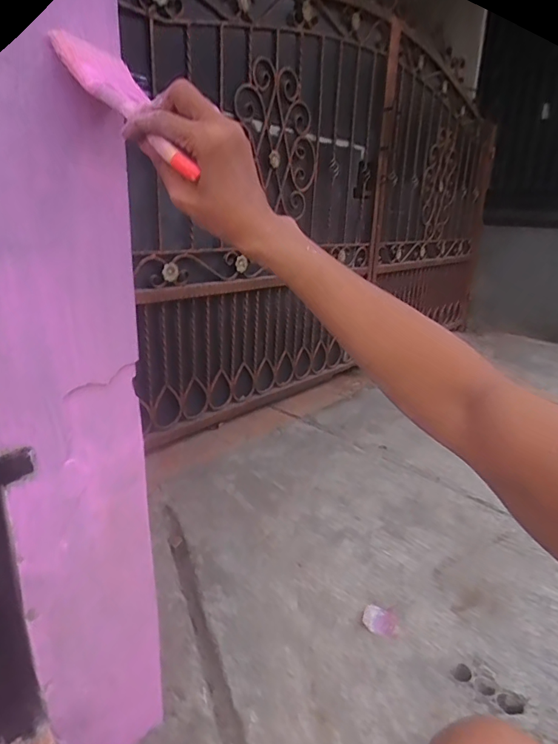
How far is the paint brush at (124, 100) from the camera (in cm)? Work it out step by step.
Opposite edges: (47, 34), (199, 170)
Real size across the view ≈ 16.7 cm
Size in pixels = sqrt((199 - 47)^2 + (170 - 34)^2) = 204 px
Focal length ≈ 460 px
Distance from the camera = focal length * real size / size in pixels = 460 * 16.7 / 204 = 37.7 cm
